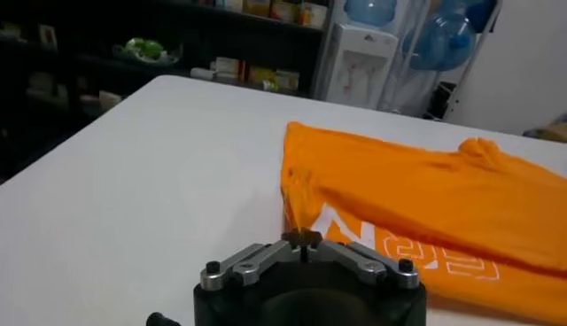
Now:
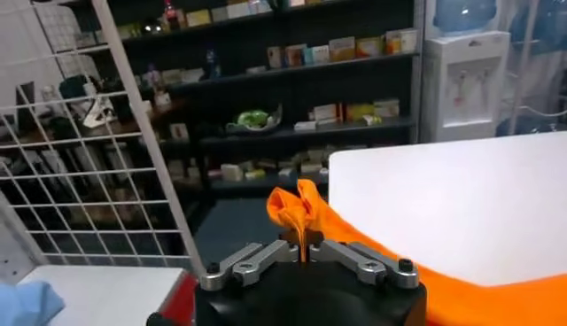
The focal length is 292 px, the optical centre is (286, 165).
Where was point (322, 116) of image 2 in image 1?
[224, 69]
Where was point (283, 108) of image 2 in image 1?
[184, 49]
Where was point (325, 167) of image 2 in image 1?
hidden
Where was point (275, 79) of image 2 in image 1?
[182, 12]
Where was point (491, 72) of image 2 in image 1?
[377, 70]
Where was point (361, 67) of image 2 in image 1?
[272, 30]
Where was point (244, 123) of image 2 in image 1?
[134, 50]
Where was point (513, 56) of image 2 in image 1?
[399, 63]
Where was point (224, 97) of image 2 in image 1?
[118, 15]
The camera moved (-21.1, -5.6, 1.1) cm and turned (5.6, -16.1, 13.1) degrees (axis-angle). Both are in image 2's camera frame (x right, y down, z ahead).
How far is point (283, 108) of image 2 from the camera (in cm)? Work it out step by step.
Same point in image 1: (184, 49)
Lens distortion: small
Corrected for the turn = (184, 49) rotated by (-5.6, 16.1, -13.1) degrees = (253, 102)
Shift in x = 253 - 283 = -30 px
Pixels from centre = 253 - 286 = -33 px
Depth = (focal length × move right - pixels from centre × move ahead) / shift = (292 × (-21.1) - (-33) × 1.1) / (-30) = (-6161.2 - (-36.3)) / (-30) = -6124.9 / (-30) = 204.2 cm
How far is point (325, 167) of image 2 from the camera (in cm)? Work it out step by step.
Same point in image 1: hidden, so can't triangulate
Depth by eye ≈ 198.3 cm
